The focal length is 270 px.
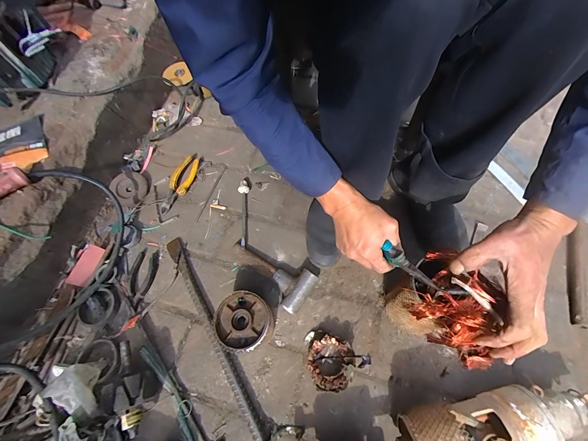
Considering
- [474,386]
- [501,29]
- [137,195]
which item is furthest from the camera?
[137,195]

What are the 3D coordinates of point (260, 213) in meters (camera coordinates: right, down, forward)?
(-0.082, -0.016, 0.667)

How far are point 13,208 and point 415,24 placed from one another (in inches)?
31.26

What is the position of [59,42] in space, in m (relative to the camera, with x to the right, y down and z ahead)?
(-0.601, -0.457, 0.701)

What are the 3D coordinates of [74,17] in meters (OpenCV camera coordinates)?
(-0.602, -0.558, 0.752)

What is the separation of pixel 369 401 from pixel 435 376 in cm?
13.0

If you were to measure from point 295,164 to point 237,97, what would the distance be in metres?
0.12

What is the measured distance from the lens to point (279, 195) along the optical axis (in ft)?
2.25

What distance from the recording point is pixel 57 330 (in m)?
0.57

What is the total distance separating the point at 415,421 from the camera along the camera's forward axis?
1.346ft

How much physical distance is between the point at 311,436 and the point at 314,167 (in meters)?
0.46

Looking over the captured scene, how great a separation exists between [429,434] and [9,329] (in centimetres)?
80.4

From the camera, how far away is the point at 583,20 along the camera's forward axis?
19.8cm

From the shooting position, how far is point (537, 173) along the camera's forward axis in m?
0.35

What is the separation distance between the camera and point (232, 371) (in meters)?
0.51

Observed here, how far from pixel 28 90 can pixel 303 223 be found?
0.73 meters

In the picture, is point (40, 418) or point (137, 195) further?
point (137, 195)

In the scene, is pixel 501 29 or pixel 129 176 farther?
pixel 129 176

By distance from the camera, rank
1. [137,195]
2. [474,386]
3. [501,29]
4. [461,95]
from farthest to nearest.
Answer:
[137,195]
[474,386]
[461,95]
[501,29]

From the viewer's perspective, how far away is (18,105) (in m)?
0.65

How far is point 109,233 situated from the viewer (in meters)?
0.69

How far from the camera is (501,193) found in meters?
0.66

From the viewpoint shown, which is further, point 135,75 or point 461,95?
point 135,75
